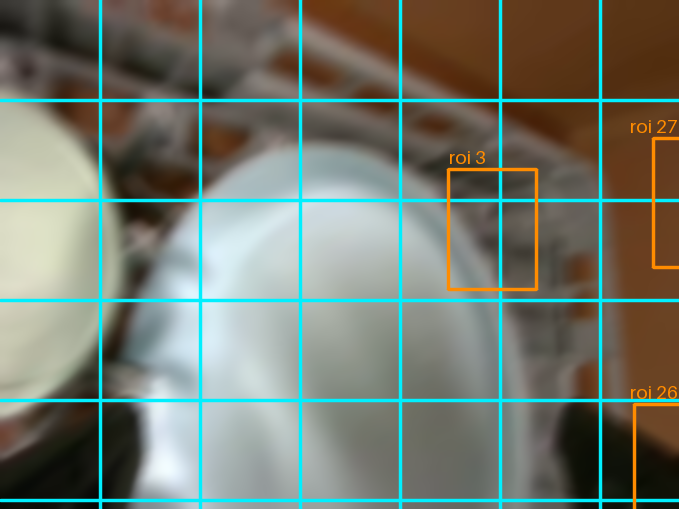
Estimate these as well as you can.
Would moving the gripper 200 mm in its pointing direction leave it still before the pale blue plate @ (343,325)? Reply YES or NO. NO
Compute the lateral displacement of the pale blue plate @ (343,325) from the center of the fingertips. Left by 4 mm
